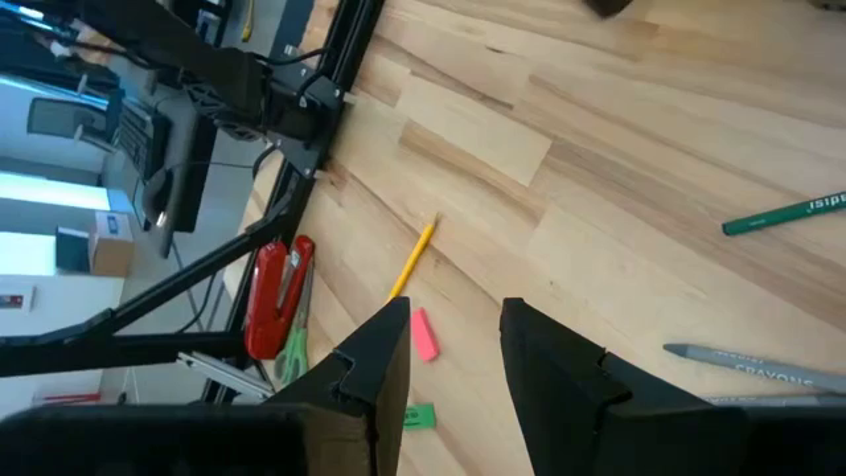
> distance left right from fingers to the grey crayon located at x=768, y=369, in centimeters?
Something like 17.6 cm right.
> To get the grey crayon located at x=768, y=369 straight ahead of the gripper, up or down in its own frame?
The gripper should go down.
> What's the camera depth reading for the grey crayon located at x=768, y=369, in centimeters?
Roughly 22.7 cm.
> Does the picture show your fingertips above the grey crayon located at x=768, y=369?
Yes.
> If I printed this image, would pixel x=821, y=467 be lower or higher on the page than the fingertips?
In the image, pixel x=821, y=467 appears lower than the fingertips.
